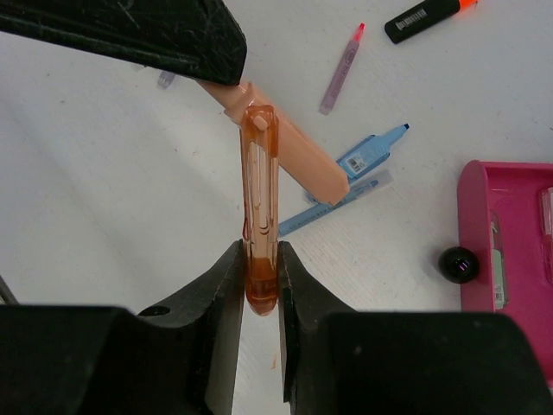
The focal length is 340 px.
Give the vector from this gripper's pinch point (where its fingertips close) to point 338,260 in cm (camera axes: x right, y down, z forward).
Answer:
(6.1, 2.6, 15.2)

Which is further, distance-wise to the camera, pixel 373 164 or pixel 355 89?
pixel 355 89

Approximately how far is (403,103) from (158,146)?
0.790 feet

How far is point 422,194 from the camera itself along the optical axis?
1.026 feet

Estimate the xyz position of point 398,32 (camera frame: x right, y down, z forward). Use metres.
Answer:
(0.121, -0.178, 0.332)

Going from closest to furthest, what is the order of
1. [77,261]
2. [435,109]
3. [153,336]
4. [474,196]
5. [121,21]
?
1. [153,336]
2. [121,21]
3. [474,196]
4. [77,261]
5. [435,109]

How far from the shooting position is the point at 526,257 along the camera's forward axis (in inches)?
11.60

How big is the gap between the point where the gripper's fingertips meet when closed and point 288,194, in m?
0.168

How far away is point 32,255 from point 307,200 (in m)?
0.254

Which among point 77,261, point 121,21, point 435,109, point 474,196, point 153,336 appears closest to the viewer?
point 153,336

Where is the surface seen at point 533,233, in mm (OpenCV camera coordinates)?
(228, 18, 297)

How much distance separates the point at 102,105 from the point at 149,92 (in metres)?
0.048

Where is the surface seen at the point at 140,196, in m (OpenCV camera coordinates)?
(-0.126, -0.015, 0.312)

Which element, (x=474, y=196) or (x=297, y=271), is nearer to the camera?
(x=297, y=271)

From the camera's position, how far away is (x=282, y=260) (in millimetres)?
117

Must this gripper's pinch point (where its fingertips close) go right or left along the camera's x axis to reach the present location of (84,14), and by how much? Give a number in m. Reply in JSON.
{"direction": "left", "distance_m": 0.038}

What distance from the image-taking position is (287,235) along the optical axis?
306 millimetres

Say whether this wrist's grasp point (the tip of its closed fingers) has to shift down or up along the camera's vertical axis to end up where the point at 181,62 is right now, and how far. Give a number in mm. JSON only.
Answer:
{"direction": "up", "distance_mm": 56}

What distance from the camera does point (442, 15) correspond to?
334 millimetres

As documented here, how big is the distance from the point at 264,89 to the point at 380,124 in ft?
0.385

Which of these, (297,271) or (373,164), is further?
(373,164)

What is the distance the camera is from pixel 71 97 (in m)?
0.330

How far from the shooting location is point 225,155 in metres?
0.319

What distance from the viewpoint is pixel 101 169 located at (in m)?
0.317

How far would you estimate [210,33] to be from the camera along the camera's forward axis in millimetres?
88

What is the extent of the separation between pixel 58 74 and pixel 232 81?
1.086ft

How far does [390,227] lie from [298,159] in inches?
8.78
